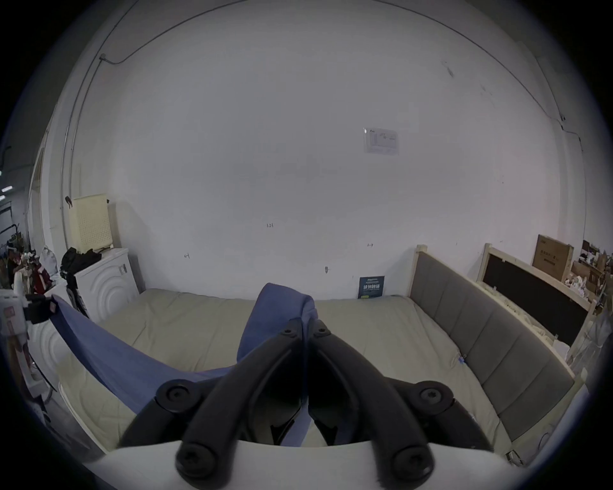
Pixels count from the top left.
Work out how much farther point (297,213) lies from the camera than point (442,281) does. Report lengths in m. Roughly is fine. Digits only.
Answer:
0.30
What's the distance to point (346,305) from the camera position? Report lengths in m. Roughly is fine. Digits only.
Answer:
1.03
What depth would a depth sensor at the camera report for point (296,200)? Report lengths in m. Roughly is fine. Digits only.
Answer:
1.01
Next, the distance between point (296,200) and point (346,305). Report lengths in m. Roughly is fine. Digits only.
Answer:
0.68
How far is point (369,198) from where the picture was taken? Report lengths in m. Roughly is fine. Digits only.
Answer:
1.00
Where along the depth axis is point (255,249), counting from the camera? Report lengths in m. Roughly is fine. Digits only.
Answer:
1.09
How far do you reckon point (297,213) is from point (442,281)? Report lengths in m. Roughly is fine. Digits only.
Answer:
0.87
